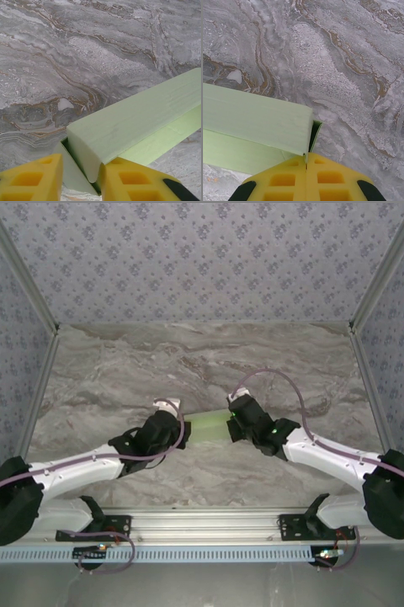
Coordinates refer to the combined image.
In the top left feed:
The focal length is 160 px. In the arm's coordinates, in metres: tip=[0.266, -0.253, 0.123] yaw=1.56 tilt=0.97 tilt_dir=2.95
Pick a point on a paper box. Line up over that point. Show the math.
Paper box: pixel (139, 121)
Spot straight below the gripper: (80, 162)
Gap right in the image: about 0.031 m
Gap up in the image: about 0.020 m
Image right, in the arm's axes = (cos(yaw), sin(yaw)) = (cos(1.56), sin(1.56)) = (0.011, 1.000)
Image up, in the arm's axes = (-sin(yaw), cos(yaw)) = (-1.000, 0.011)
Move = gap right * image right + gap up * image up = 0.031 * (0.011, 1.000) + 0.020 * (-1.000, 0.011) = (-0.020, 0.031) m
Target = tip + move = (0.266, -0.253) + (-0.020, 0.031) = (0.246, -0.222) m
Distance to move = sqrt((-0.020)^2 + 0.031^2) = 0.037 m
Already lined up (within 0.02 m)? 0.037 >= 0.02, so no
